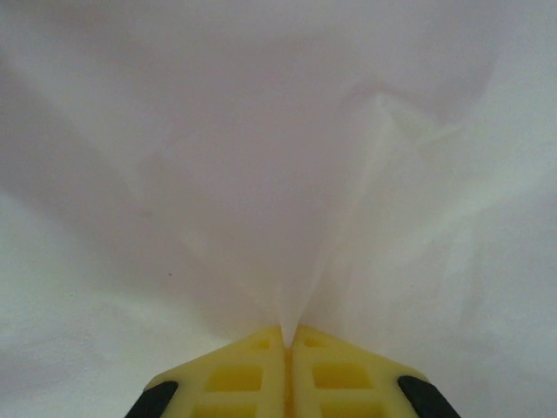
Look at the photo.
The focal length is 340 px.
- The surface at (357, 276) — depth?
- 8.8 centimeters.
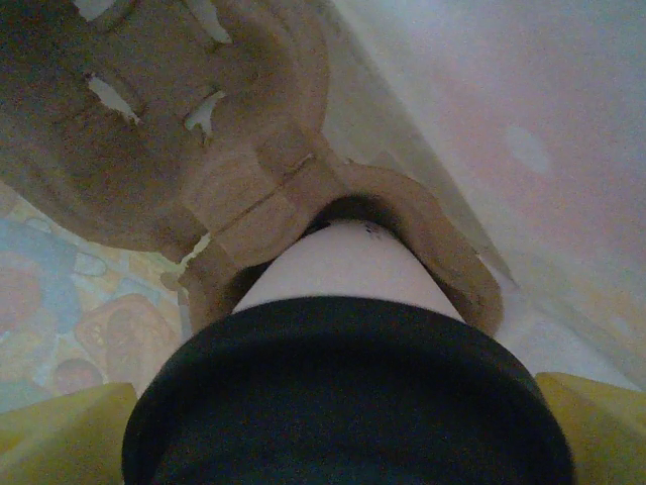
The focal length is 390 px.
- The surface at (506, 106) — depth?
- 19.4 centimeters.
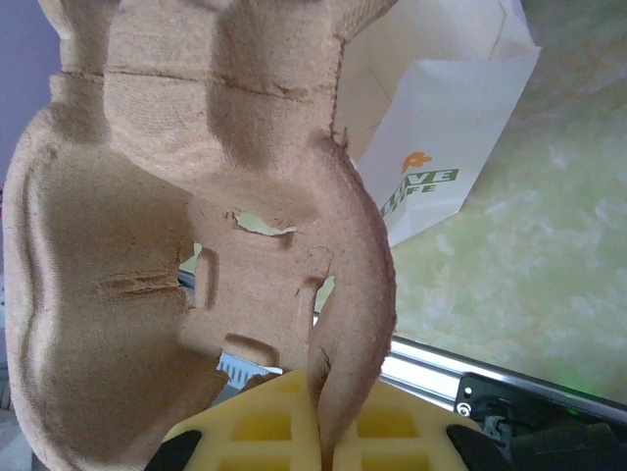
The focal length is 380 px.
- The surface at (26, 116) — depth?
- 71.8 centimeters.
